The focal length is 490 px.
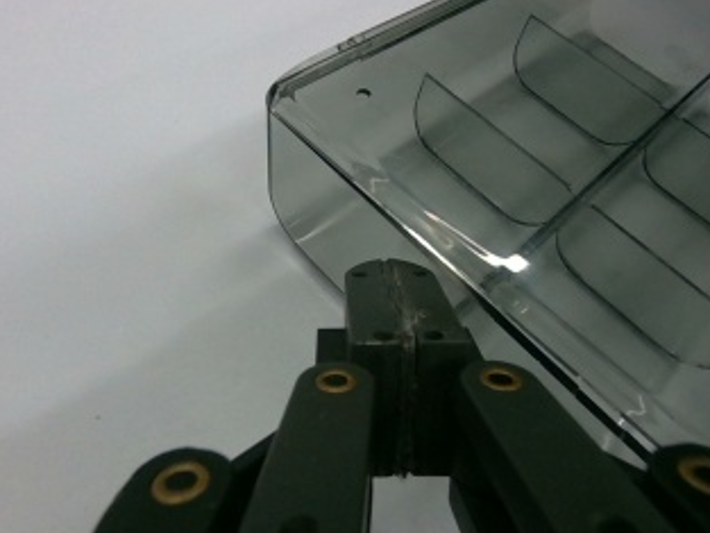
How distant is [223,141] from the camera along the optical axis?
0.165 metres

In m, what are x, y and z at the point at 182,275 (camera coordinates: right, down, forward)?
(-0.049, 0.003, 0.138)

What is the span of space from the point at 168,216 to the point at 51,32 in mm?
97

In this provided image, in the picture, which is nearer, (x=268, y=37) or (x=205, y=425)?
(x=205, y=425)

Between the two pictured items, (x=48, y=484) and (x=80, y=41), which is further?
(x=80, y=41)

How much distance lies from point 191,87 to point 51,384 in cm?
11.0

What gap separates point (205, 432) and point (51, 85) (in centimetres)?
13.3

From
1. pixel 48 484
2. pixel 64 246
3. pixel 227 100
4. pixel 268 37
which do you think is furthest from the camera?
pixel 268 37

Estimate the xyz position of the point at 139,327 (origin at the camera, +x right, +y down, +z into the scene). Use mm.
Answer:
(-57, 16, 129)

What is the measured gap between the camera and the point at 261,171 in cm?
16.1

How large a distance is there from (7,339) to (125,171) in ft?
0.195

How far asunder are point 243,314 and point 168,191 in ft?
0.158

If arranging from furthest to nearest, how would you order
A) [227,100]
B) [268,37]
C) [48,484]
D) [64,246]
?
[268,37], [227,100], [64,246], [48,484]

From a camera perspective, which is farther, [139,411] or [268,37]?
[268,37]

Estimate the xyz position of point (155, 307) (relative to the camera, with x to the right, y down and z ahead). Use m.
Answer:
(-0.054, 0.011, 0.133)

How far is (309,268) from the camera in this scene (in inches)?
5.52

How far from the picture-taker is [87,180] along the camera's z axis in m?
0.149

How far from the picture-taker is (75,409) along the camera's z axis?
11.7 cm

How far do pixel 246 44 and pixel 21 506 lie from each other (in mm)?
167

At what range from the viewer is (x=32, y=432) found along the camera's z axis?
11.3 centimetres

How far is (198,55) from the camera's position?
18.4cm

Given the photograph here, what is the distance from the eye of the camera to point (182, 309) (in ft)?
0.438

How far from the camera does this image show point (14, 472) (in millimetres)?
109
